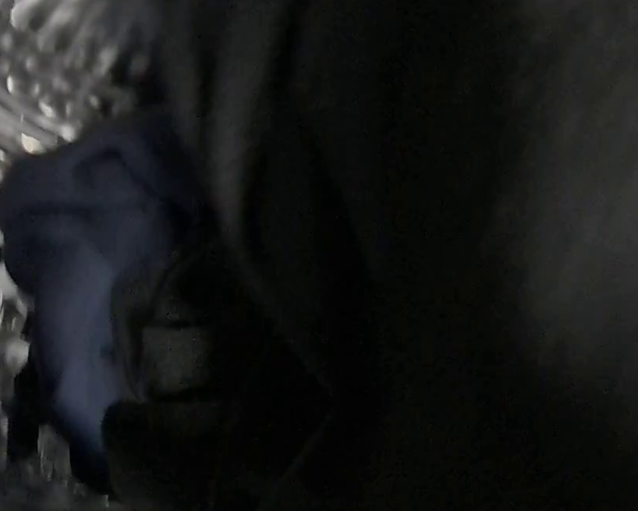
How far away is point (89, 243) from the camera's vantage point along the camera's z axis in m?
0.104

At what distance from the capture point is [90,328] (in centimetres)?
10.9

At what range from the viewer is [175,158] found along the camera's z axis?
11.5 cm

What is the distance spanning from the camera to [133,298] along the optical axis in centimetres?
10.5

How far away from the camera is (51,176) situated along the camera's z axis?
0.343ft
